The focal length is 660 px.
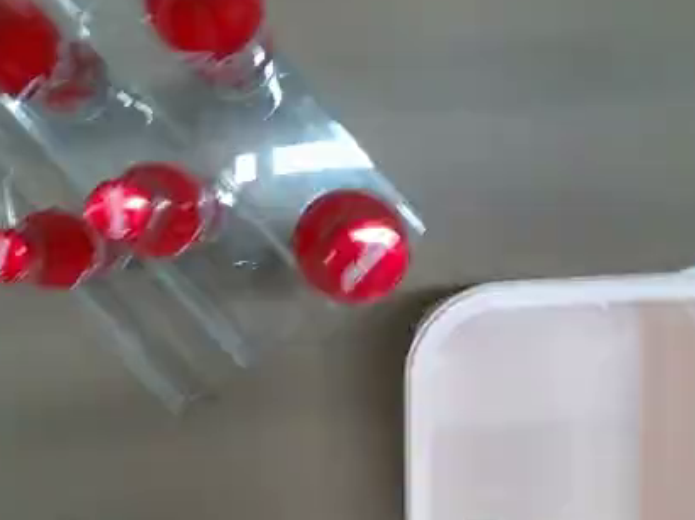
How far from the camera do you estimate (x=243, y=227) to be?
545mm

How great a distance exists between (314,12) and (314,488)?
0.40 meters

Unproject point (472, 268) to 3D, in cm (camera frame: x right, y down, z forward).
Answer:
(10.4, 0.8, 55.9)

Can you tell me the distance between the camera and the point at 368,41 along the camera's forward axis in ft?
1.76

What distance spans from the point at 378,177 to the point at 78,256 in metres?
0.25

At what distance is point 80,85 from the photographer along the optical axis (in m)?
0.39

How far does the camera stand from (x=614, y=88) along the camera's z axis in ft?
1.81

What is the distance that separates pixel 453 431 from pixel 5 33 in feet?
1.46

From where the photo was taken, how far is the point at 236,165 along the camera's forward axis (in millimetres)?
539

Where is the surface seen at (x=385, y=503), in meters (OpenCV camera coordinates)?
(0.034, 0.217, 0.572)

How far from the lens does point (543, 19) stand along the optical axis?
1.782 ft

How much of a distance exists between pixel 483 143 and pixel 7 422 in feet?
1.54

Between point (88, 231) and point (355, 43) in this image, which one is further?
point (355, 43)

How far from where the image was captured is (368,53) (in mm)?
538

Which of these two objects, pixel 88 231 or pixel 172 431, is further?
pixel 172 431

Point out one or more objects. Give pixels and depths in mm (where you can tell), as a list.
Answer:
- clear rack (280, 170)
- pink basket (424, 349): 418 mm

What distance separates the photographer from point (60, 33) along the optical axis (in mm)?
348

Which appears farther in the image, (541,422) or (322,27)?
(541,422)
